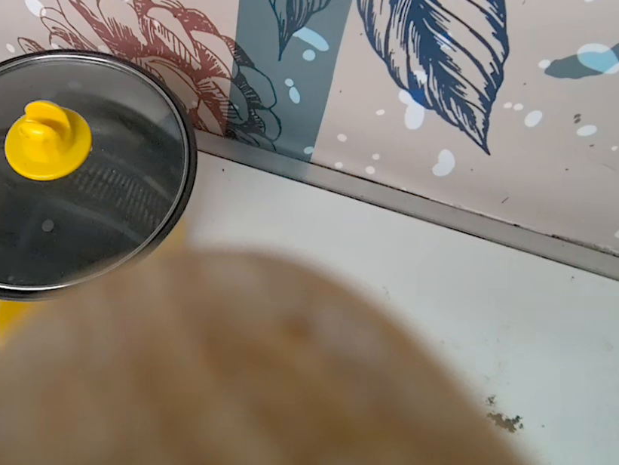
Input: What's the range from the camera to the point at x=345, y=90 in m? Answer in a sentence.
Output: The camera sees the point at x=345, y=90 at a depth of 0.437 m.
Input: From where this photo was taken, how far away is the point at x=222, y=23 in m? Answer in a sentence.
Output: Relative to the camera, the point at x=222, y=23 sits at a depth of 0.404 m.
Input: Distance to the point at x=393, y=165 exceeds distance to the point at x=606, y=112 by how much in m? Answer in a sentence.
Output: Relative to the camera, the point at x=393, y=165 is deeper than the point at x=606, y=112 by 0.076 m.
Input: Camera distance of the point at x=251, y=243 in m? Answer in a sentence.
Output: The camera sees the point at x=251, y=243 at a depth of 0.425 m.
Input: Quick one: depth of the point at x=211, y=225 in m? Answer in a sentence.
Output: The point at x=211, y=225 has a depth from the camera of 0.425 m.
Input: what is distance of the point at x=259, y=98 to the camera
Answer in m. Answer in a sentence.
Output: The camera sees the point at x=259, y=98 at a depth of 0.458 m.
